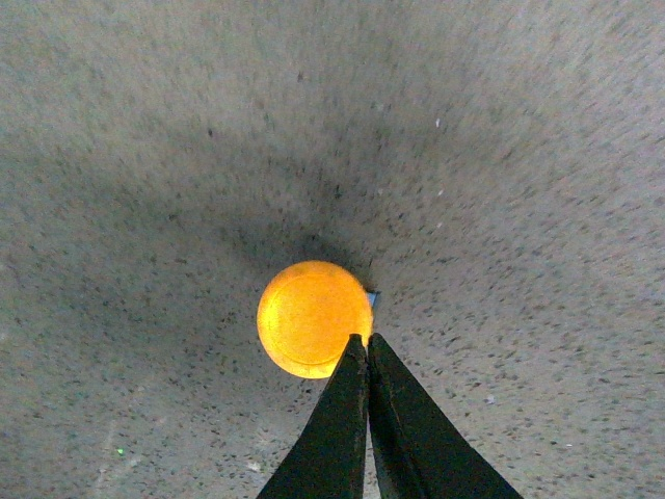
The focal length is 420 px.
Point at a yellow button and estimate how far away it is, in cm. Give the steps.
Position in the image: (315, 304)
Edge pixels: (268, 354), (356, 281)
Apparent size = sqrt((356 - 268)**2 + (354 - 281)**2) = 114 px
Physical size ~ 3.6 cm
Distance from the camera = focal length * physical size / apparent size = 420 * 3.6 / 114 = 13.3 cm
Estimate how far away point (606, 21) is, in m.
0.20
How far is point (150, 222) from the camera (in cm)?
21.3
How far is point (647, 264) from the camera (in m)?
0.19
